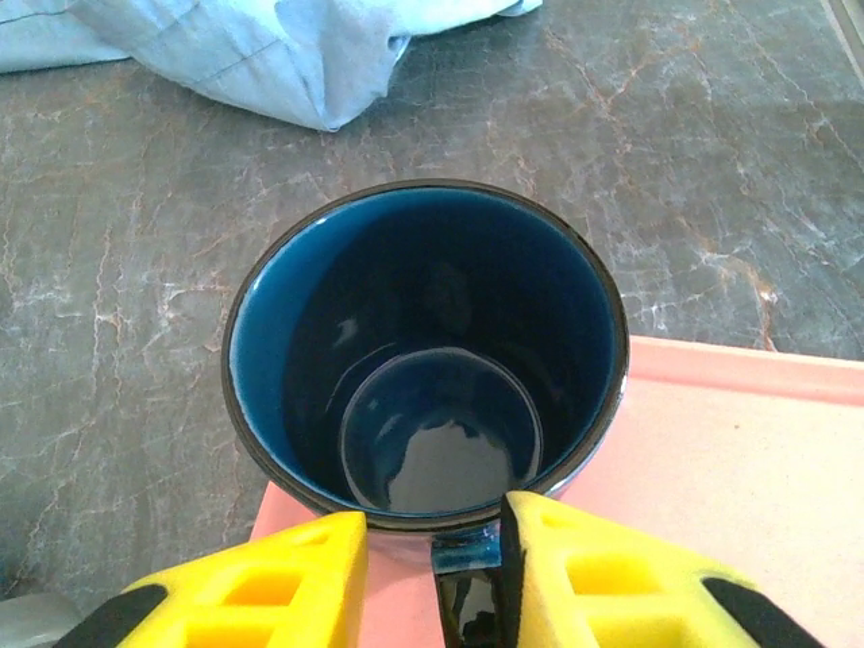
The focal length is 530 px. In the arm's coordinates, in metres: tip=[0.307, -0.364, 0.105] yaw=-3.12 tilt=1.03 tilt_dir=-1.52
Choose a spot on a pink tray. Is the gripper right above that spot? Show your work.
Pink tray: at (756, 459)
Where the gripper would land: (433, 527)
Error right in the image ≈ 0.105 m
Error up in the image ≈ 0.037 m
Image right, in the arm's axes = (cos(yaw), sin(yaw)) = (cos(-3.12), sin(-3.12)) = (-1.000, -0.022)
Image up, in the arm's axes = (-sin(yaw), cos(yaw)) = (0.022, -1.000)
Move = error right × image right + error up × image up = 0.105 × (-1.000, -0.022) + 0.037 × (0.022, -1.000) = (-0.104, -0.039) m
New position = tip + move = (0.307, -0.364) + (-0.104, -0.039) = (0.203, -0.403) m
Length of the move = √((-0.104)² + (-0.039)²) = 0.111 m
Lined up (within 0.02 m)? 0.111 ≥ 0.02, so no
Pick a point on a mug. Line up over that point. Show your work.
Mug: at (425, 393)
Where the gripper would land: (433, 527)
Error right in the image ≈ -0.006 m
Error up in the image ≈ 0.059 m
Image right, in the arm's axes = (cos(yaw), sin(yaw)) = (cos(-3.12), sin(-3.12)) = (-1.000, -0.022)
Image up, in the arm's axes = (-sin(yaw), cos(yaw)) = (0.022, -1.000)
Move = error right × image right + error up × image up = -0.006 × (-1.000, -0.022) + 0.059 × (0.022, -1.000) = (0.007, -0.059) m
New position = tip + move = (0.307, -0.364) + (0.007, -0.059) = (0.314, -0.423) m
Length of the move = √(0.007² + (-0.059)²) = 0.059 m
Lined up already (within 0.02 m)? 0.059 ≥ 0.02, so no
